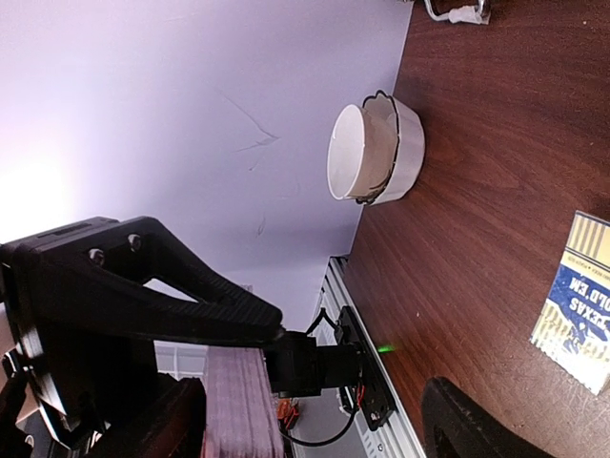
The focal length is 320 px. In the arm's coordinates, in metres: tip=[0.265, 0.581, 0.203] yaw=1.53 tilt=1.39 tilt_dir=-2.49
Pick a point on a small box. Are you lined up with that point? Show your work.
Small box: pixel (570, 333)
Where the gripper would land if lowered vertically: (582, 349)
Error right in the image: about -0.006 m
Error up in the image: about 0.011 m
Image right, in the arm's axes = (cos(yaw), sin(yaw)) = (cos(1.53), sin(1.53)) = (0.041, 0.999)
Image up, in the arm's axes = (-sin(yaw), cos(yaw)) = (-0.999, 0.041)
Move = error right * image right + error up * image up = -0.006 * (0.041, 0.999) + 0.011 * (-0.999, 0.041) = (-0.011, -0.006) m
Target = tip + move = (0.265, 0.581) + (-0.011, -0.006) = (0.254, 0.575) m
Length of the move = sqrt((-0.011)^2 + (-0.006)^2) = 0.013 m
Lined up (within 0.02 m)? 0.013 < 0.02, so yes
